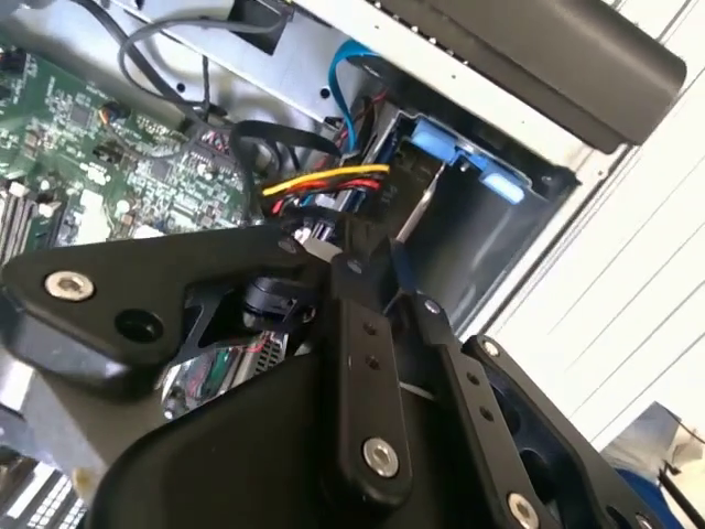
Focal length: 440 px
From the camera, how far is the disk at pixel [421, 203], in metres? Depth: 0.177 metres.
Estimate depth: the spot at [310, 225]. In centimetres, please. It's about 14.9 centimetres away.
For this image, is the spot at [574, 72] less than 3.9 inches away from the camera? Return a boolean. False
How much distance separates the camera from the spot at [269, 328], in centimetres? 10.7 centimetres.
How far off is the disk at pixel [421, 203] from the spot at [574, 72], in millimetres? About 69 millimetres.
